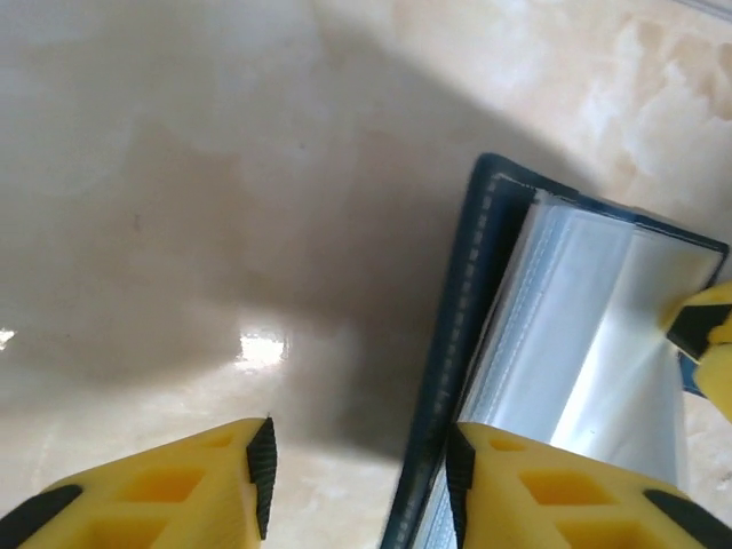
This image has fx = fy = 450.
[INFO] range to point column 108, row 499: 6.1 centimetres
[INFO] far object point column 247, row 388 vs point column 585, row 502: Point column 247, row 388
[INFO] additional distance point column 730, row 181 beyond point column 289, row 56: 6.8 centimetres
